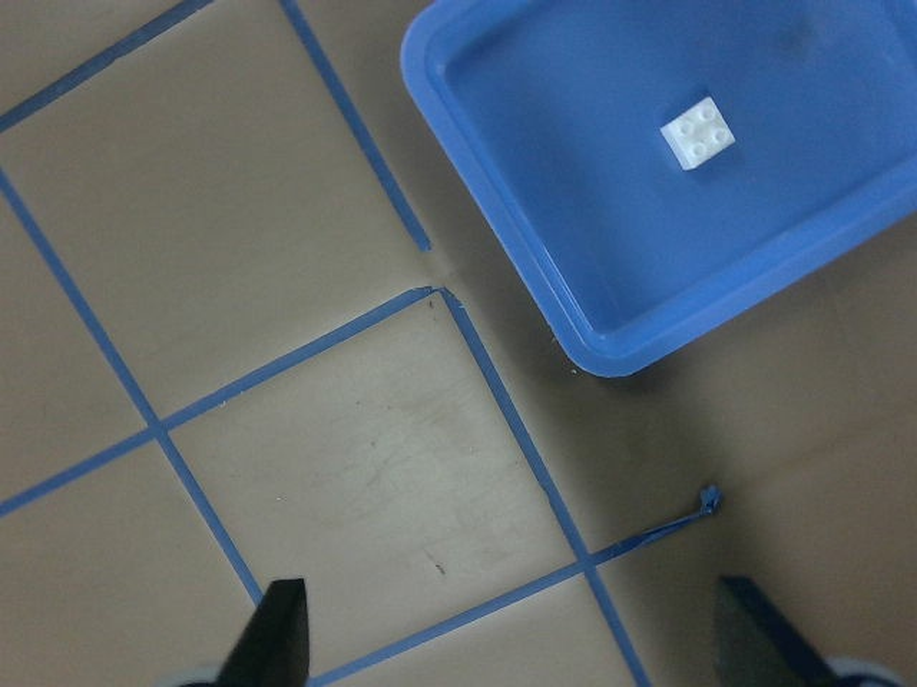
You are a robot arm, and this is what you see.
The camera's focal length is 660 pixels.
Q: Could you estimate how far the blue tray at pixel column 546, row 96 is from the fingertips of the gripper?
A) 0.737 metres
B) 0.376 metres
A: B
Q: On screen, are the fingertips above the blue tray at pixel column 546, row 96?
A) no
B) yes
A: A
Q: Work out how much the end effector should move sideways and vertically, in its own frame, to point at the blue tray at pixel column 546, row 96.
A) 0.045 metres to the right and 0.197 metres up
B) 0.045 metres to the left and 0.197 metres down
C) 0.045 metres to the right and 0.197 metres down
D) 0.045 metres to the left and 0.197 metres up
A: A
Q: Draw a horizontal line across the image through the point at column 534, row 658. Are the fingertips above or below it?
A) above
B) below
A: A
